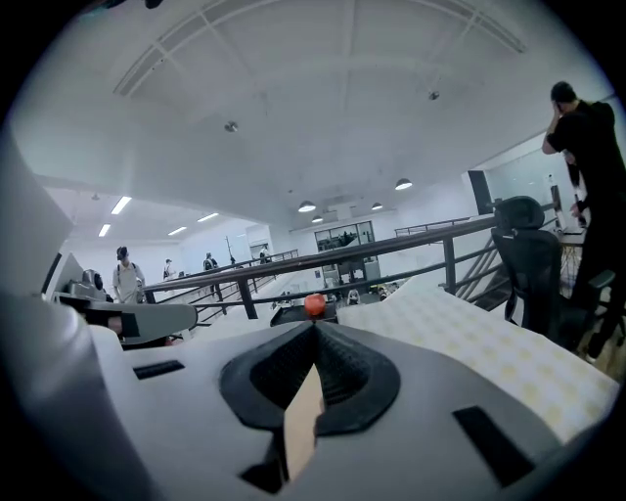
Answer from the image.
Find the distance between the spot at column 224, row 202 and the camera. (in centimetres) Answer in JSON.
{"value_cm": 293}
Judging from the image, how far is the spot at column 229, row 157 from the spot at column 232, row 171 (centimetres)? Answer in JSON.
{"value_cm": 34}
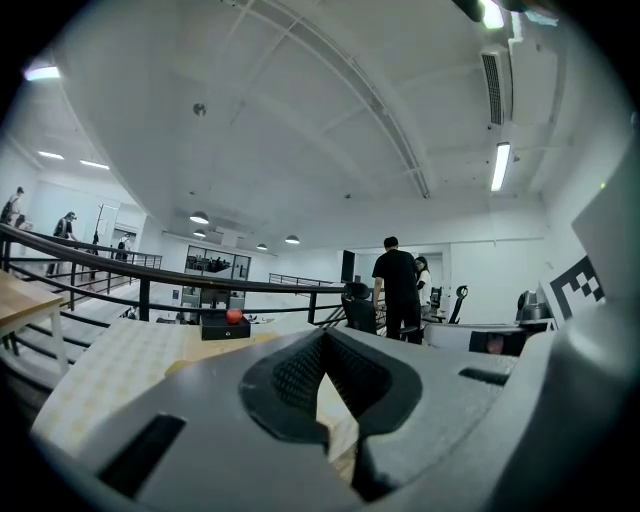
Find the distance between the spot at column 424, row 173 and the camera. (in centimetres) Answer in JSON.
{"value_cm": 268}
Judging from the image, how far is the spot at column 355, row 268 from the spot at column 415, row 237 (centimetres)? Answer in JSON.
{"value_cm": 286}
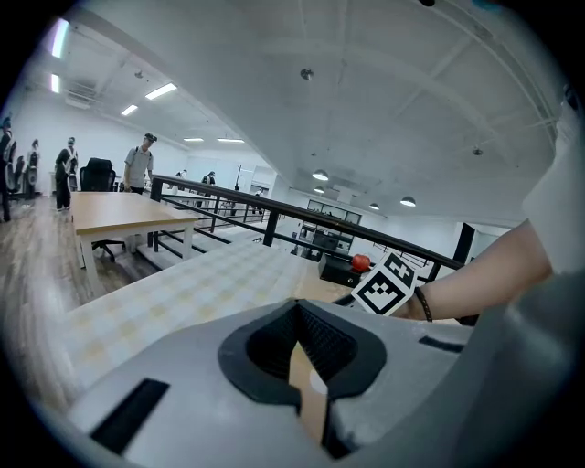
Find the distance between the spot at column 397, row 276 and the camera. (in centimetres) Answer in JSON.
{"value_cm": 16}
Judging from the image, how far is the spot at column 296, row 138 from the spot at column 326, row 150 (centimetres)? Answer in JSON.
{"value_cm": 104}
